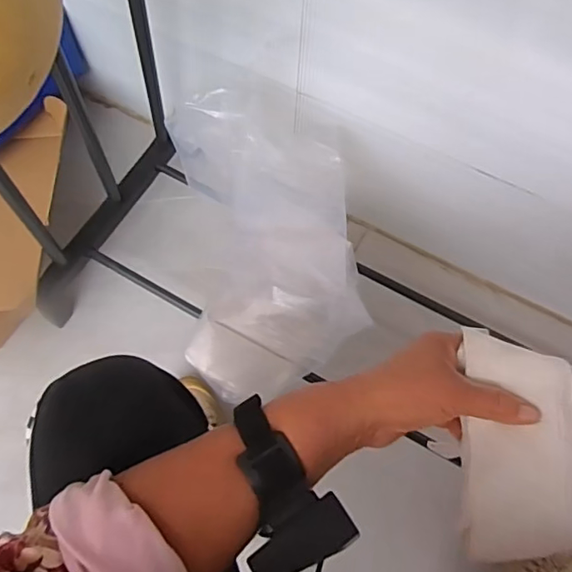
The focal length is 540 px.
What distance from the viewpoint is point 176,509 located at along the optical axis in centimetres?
33.9

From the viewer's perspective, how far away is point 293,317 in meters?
0.66

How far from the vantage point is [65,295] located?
0.88 meters

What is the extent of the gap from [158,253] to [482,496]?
29.34 inches

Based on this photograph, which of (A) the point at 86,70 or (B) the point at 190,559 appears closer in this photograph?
(B) the point at 190,559

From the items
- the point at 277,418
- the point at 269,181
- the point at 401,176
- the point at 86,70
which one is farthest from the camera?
the point at 86,70

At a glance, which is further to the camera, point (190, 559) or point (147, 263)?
point (147, 263)

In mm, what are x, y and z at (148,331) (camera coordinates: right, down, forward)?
(-239, 78, 934)

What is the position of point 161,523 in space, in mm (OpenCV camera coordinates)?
(-76, 143, 336)

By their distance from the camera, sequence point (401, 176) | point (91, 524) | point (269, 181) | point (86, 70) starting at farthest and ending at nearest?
point (86, 70)
point (401, 176)
point (269, 181)
point (91, 524)

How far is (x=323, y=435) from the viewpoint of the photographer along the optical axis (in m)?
0.37

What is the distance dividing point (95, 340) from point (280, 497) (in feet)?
2.14

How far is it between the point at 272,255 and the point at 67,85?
31.7 centimetres

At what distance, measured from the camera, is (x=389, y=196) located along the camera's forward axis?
3.007 feet

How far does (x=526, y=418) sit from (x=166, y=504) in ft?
0.81

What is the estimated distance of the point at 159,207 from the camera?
38.42 inches

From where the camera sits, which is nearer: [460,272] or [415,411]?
[415,411]

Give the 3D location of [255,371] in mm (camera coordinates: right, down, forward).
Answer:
(-42, 115, 739)

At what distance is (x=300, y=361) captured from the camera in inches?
29.09

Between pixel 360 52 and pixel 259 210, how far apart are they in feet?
0.84

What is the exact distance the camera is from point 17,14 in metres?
0.30

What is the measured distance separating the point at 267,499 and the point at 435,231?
2.264ft

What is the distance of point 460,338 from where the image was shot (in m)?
0.41
